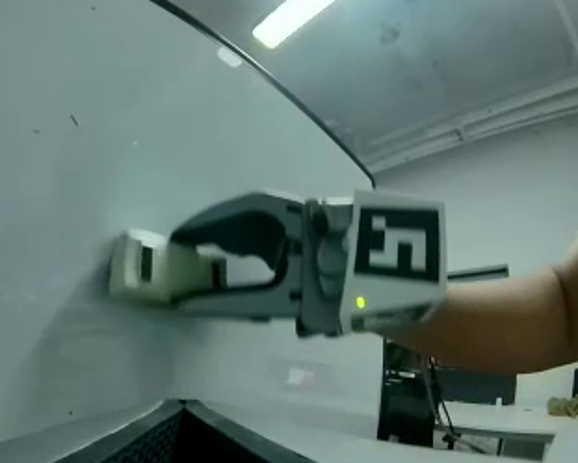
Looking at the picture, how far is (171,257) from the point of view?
0.206 m

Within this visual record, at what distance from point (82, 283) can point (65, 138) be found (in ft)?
0.414

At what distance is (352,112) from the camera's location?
8.669 feet

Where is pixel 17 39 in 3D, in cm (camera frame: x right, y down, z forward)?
(-21.9, -18.9, 14.9)

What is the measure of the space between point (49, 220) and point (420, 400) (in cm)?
208.6

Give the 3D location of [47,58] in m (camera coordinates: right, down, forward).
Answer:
(-0.200, -0.171, 0.173)

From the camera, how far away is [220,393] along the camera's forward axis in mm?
262

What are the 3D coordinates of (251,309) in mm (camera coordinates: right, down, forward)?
(-25, 57, 200)

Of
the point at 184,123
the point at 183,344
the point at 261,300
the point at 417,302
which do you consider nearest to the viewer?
the point at 417,302

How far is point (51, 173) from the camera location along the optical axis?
6.41 inches

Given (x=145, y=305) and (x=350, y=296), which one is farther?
(x=145, y=305)

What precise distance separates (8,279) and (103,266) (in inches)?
2.95

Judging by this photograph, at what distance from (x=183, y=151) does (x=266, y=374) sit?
0.285m

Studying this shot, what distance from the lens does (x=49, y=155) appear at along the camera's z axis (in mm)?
164

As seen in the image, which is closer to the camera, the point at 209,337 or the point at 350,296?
the point at 350,296

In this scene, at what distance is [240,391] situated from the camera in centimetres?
28.7

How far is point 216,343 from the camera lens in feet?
0.889

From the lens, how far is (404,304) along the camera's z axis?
17.1 cm

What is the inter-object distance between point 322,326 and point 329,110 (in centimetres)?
273.8

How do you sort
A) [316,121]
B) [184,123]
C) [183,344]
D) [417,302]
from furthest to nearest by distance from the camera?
1. [316,121]
2. [184,123]
3. [183,344]
4. [417,302]

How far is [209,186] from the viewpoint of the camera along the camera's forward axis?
1.013 ft

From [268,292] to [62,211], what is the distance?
0.172 meters

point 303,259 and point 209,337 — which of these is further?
point 209,337
